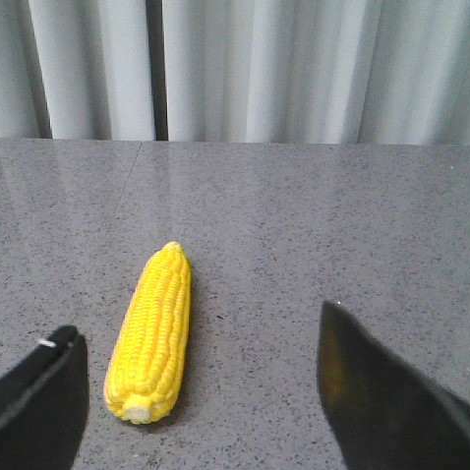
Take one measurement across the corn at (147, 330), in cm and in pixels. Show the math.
Actual size ≈ 4.8 cm
Opposite edges: (122, 324), (186, 340)
Apparent size = √((186 − 122)² + (340 − 324)²) = 66 px
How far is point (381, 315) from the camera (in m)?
0.412
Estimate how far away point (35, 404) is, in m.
0.084
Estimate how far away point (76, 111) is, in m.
0.715
